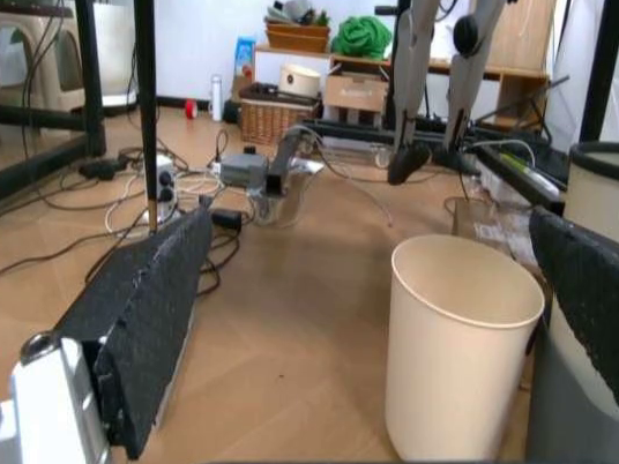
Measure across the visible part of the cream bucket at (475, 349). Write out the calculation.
Real size ≈ 19.1 cm
Edge pixels: (388, 345), (524, 352)
Apparent size = √((524 − 388)² + (352 − 345)²) = 136 px
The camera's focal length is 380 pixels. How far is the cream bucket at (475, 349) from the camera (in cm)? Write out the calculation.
Distance = focal length × real size ÷ apparent size = 380 × 19.1 ÷ 136 = 53.4 cm
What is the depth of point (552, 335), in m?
0.492
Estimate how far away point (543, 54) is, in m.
2.228
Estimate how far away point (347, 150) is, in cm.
212.3
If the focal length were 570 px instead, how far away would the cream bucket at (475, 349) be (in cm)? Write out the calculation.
Distance = focal length × real size ÷ apparent size = 570 × 19.1 ÷ 136 = 80.1 cm
